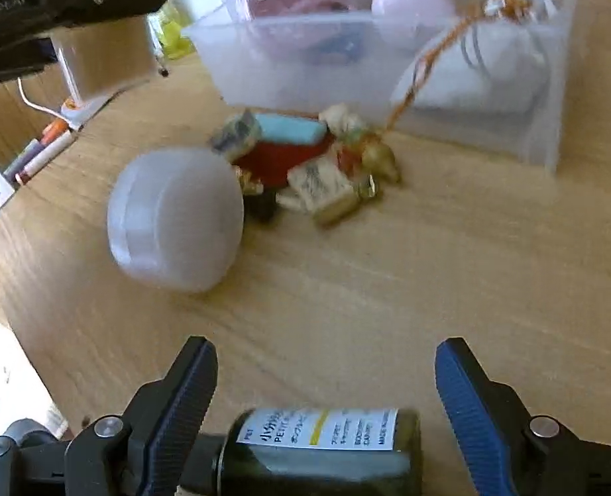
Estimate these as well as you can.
1. Tell me the depth offset from the surface at <257, 466> to the surface at <251, 119>. No need to be exact.
~0.12 m
2. What's the z-distance of the surface at <312, 47> from the camera? No need to be exact.
~0.21 m
3. Who is nearer to the camera, the surface at <89, 232> or the surface at <399, 261>?
The surface at <399, 261>
4. How far does the camera sit from the surface at <381, 226>? No need to be exact.
~0.19 m
5. What is the distance between the camera and the surface at <107, 80>? No need to be exact.
~0.18 m
